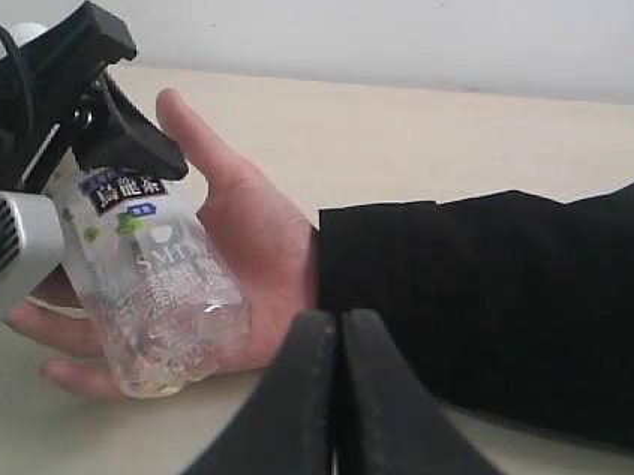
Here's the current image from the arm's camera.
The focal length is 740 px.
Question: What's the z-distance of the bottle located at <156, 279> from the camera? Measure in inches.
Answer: 10 inches

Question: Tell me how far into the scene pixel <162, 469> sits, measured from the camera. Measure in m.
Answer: 0.34 metres

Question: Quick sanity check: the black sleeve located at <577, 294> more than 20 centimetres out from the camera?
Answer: Yes

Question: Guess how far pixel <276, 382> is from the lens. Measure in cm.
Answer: 9 centimetres

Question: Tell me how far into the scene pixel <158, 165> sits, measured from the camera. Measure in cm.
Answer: 29 centimetres

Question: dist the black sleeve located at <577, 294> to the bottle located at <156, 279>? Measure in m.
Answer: 0.18 metres

